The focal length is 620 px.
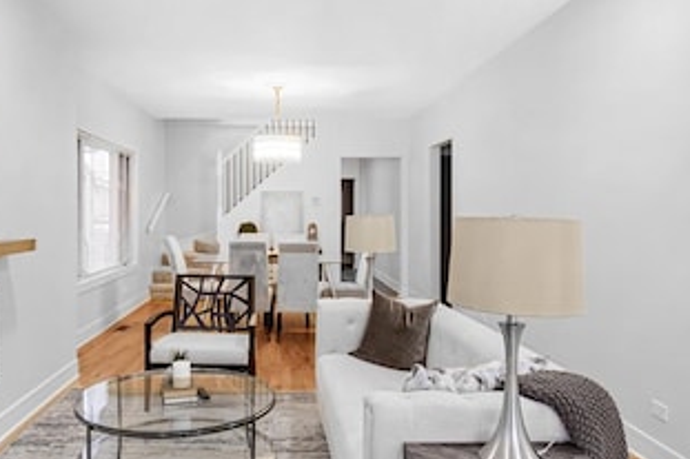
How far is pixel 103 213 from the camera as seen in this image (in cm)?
682

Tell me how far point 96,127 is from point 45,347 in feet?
9.62

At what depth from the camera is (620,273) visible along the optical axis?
142 inches

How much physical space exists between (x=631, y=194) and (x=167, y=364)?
2.79 m

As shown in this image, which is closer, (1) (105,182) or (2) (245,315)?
(2) (245,315)

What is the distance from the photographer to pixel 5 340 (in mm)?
3313

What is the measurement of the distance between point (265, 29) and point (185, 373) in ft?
9.19

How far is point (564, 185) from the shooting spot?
4.29 meters

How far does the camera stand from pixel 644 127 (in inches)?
133

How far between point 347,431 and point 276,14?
9.75ft

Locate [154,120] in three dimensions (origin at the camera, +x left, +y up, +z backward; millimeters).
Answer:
(2825, 1582, -8799)

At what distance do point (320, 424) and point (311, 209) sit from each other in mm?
5420

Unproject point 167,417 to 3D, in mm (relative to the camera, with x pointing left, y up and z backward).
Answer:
(775, -813, -2577)

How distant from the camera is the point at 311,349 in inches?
227

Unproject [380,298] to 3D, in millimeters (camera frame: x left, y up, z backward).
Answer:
(-180, -392, -3518)

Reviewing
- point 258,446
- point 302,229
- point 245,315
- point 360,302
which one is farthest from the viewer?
point 302,229

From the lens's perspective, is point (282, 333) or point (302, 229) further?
point (302, 229)

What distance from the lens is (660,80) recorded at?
10.7ft

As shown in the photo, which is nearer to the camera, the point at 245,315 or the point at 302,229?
the point at 245,315

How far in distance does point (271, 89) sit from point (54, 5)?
3135 millimetres

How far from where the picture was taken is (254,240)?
6.62m

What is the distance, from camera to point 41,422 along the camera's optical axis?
3.49 m

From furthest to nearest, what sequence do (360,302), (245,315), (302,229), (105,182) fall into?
1. (302,229)
2. (105,182)
3. (245,315)
4. (360,302)
